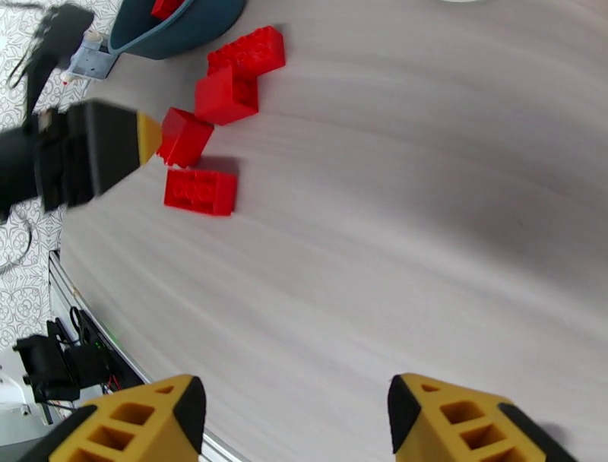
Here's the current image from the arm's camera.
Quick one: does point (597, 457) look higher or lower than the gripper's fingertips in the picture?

Lower.

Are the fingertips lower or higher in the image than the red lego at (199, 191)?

Lower.

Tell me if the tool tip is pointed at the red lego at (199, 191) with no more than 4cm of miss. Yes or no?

No.

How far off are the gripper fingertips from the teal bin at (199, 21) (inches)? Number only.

10.6

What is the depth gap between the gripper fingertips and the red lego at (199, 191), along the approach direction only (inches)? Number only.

6.4

